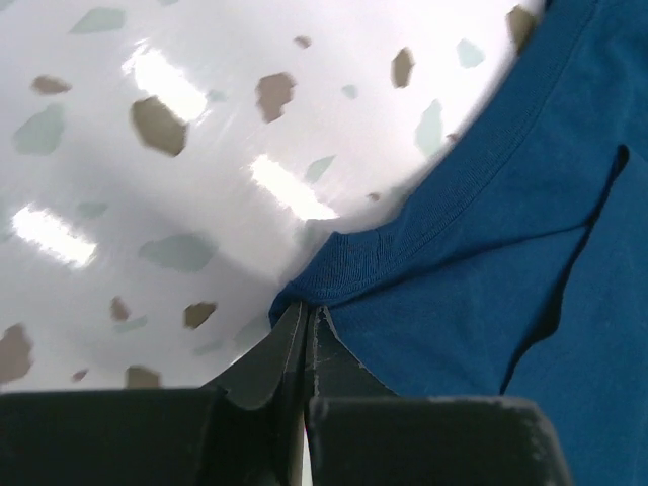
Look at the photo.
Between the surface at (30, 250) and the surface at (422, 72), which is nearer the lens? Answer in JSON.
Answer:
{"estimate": "surface at (30, 250)"}
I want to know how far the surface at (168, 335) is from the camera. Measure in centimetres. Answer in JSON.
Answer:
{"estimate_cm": 13.8}
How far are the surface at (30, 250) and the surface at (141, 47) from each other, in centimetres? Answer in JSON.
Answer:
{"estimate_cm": 7.0}
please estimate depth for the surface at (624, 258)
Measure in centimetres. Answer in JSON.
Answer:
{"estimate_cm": 20.6}
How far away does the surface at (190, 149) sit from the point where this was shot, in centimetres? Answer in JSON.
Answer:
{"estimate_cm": 12.8}
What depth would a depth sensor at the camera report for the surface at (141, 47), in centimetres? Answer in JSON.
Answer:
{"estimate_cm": 11.8}
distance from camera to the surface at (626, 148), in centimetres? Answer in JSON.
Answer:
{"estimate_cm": 18.9}
